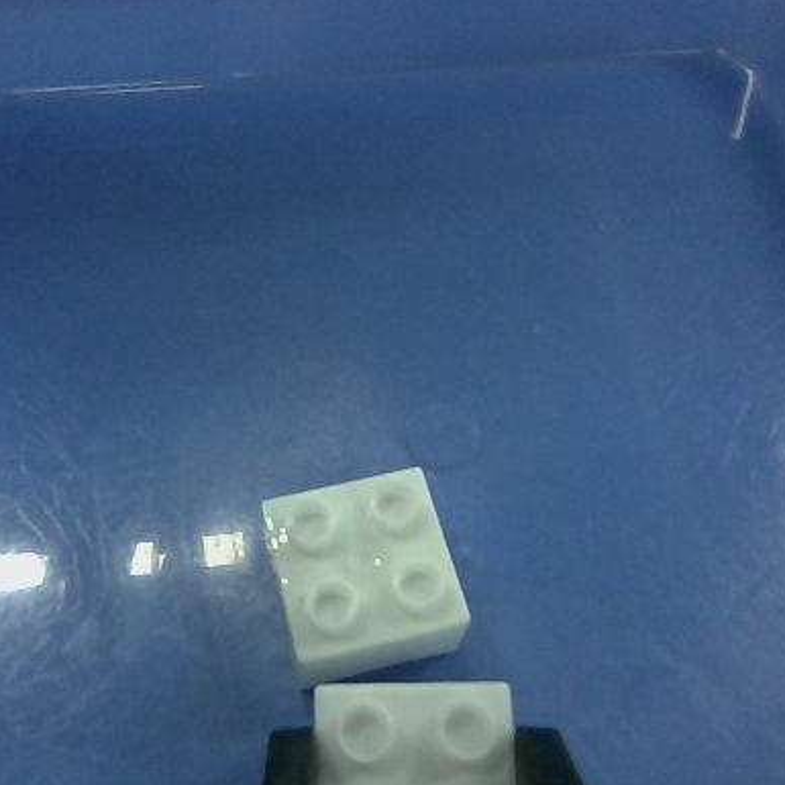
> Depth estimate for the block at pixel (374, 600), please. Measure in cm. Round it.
~17 cm
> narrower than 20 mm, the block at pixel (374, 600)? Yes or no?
no
